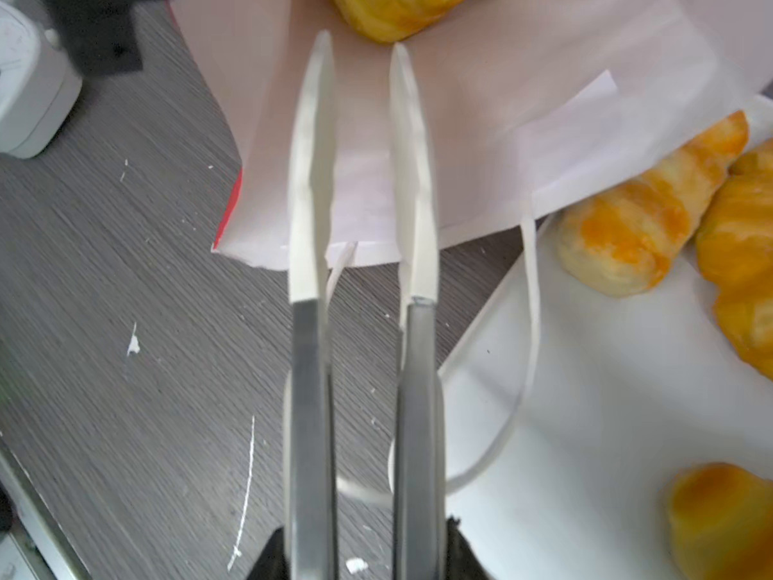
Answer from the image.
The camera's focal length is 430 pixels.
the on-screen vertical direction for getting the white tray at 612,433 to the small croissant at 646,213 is up
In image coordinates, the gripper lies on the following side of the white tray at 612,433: left.
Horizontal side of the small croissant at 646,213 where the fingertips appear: left
